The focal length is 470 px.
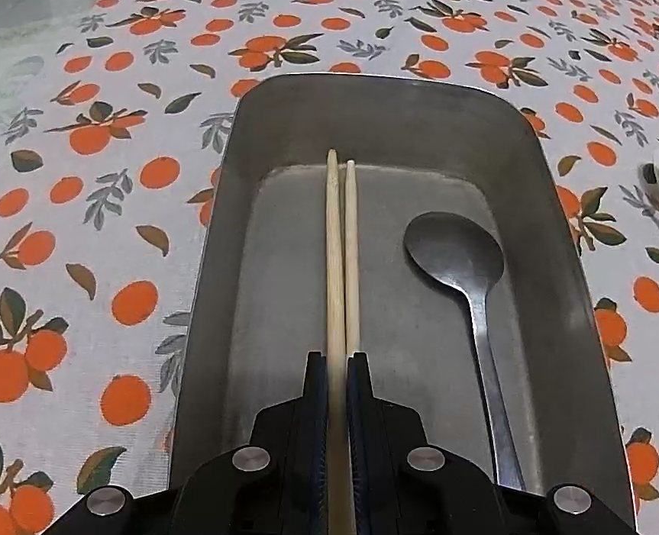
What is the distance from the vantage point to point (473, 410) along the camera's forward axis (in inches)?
6.51

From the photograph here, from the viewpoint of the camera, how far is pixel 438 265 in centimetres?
19.3

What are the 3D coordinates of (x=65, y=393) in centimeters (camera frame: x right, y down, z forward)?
(-10.5, 5.1, 16.1)

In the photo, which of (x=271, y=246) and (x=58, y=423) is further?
(x=271, y=246)

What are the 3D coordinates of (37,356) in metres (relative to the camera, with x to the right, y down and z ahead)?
(-0.123, 0.038, 0.168)

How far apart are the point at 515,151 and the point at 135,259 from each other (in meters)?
0.174

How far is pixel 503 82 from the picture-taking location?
0.940 feet

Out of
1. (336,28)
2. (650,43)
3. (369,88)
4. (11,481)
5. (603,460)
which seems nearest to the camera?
(603,460)

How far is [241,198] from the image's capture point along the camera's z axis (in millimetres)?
190

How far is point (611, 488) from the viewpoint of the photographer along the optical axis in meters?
0.111

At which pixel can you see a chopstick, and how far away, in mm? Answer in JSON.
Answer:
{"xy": [352, 251], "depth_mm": 178}

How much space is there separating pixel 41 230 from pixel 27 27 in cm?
27.9

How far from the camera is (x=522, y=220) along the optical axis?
18.6cm

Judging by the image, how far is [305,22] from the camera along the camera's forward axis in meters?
0.316

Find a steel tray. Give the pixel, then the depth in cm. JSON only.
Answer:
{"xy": [532, 240], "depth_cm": 17.8}

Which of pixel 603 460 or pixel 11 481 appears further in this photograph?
pixel 11 481

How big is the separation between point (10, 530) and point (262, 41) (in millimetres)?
318

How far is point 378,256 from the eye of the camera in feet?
0.658

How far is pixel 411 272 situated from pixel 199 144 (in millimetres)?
130

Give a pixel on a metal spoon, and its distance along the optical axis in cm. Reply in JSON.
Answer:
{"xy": [464, 265], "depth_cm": 19.4}
